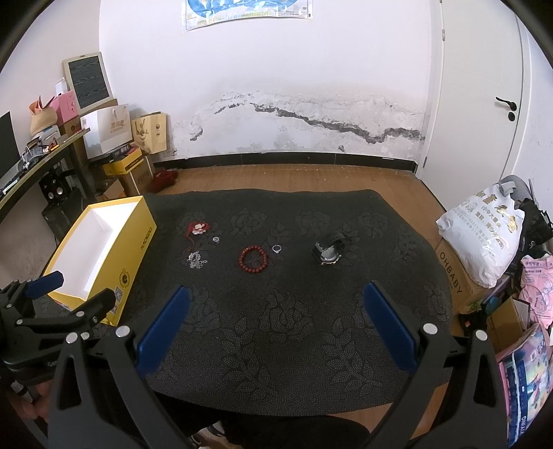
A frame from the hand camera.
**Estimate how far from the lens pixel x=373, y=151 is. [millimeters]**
Close to 1632 millimeters.

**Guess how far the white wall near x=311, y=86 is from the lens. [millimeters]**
I'd say 1321 millimeters.

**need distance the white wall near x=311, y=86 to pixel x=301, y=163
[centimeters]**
I get 66.8 centimeters.

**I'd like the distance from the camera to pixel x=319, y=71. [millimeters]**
Approximately 1235 millimeters.

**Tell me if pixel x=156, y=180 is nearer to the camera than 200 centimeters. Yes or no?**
yes

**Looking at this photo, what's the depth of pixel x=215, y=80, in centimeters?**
Depth: 128.6 centimeters.

